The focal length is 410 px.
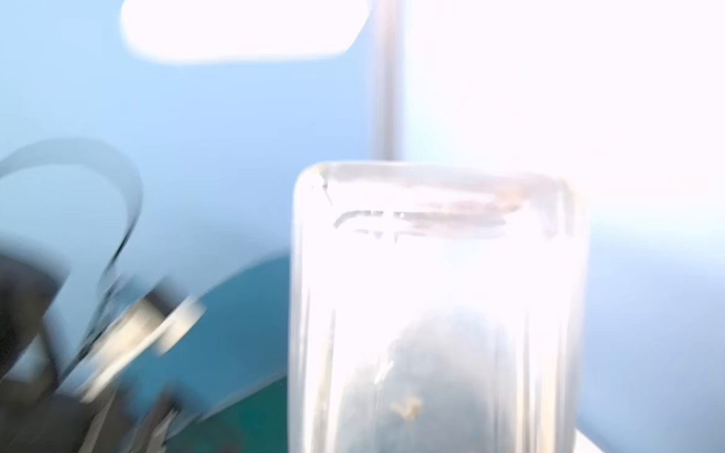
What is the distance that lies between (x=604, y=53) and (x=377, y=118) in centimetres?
39.6

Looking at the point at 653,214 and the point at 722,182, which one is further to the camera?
the point at 653,214

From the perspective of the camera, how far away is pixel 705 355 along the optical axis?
373 millimetres

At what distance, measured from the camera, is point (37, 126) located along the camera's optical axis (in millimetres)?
515

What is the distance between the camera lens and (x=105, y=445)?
0.306m

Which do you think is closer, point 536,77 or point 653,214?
point 653,214

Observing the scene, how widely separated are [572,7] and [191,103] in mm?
473

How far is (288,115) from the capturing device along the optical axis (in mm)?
645

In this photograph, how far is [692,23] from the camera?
31.9 centimetres

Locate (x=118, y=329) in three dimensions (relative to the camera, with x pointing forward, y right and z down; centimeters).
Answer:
(37.3, -20.0, 8.2)

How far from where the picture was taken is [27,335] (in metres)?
0.292

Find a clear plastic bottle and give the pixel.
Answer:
(431, 359)

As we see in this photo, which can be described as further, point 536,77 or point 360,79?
point 360,79

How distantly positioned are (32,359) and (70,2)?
369 millimetres

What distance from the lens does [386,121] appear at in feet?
2.397

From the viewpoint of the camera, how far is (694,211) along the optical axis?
13.76 inches

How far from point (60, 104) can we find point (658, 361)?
2.381 ft

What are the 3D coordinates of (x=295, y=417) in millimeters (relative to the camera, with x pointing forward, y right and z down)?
(78, -12, 34)
